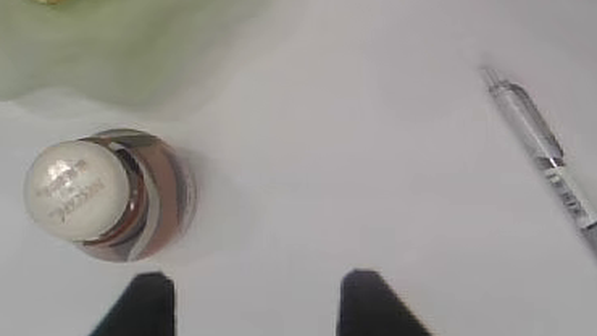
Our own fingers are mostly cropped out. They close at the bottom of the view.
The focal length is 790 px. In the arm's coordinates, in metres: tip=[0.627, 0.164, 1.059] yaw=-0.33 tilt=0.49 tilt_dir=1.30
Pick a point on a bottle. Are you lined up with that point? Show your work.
Bottle: at (113, 191)
Spot straight below the gripper: (262, 250)
Error right in the image ~ -0.047 m
Error up in the image ~ 0.025 m
Image right, in the arm's axes = (cos(yaw), sin(yaw)) = (cos(-0.33), sin(-0.33)) = (0.946, -0.324)
Image up, in the arm's axes = (-sin(yaw), cos(yaw)) = (0.324, 0.946)
Move = error right * image right + error up * image up = -0.047 * (0.946, -0.324) + 0.025 * (0.324, 0.946) = (-0.036, 0.039) m
Goal = tip + move = (0.627, 0.164) + (-0.036, 0.039) = (0.591, 0.203) m
Length of the move = sqrt((-0.036)**2 + 0.039**2) = 0.053 m
Lined up (within 0.02 m)? 0.053 >= 0.02, so no
